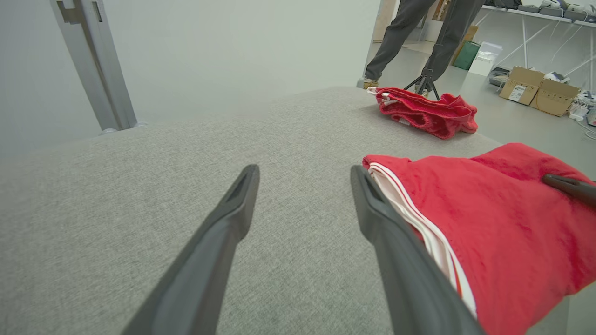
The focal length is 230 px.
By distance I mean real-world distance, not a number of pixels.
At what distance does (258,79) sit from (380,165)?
1.998ft

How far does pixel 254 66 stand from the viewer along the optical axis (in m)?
0.704

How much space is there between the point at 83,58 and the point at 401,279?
2.112 feet

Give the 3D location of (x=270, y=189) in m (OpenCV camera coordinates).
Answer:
(-0.028, 0.030, 0.221)

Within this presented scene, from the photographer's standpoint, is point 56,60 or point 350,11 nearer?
point 56,60

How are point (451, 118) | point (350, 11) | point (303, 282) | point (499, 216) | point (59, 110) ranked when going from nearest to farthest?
1. point (303, 282)
2. point (499, 216)
3. point (451, 118)
4. point (59, 110)
5. point (350, 11)

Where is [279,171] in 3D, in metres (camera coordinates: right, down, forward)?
(-0.022, 0.014, 0.244)

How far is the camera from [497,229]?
19.6 centimetres

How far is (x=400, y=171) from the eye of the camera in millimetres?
237

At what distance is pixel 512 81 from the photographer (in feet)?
8.185

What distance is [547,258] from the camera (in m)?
0.178

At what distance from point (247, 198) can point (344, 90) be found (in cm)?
51.7

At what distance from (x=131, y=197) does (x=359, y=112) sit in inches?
14.23

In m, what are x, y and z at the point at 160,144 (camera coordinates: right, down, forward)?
(-0.168, -0.017, 0.269)

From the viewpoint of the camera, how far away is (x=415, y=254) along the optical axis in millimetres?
66

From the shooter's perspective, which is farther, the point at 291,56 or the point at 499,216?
the point at 291,56

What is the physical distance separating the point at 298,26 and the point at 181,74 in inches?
16.07

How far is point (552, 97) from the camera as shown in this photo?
7.574 ft

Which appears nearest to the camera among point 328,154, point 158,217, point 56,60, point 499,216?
point 158,217

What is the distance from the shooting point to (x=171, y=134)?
29.2 cm

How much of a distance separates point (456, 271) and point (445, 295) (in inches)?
5.35

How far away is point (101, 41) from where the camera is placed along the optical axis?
442 millimetres

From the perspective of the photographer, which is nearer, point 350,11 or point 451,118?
point 451,118
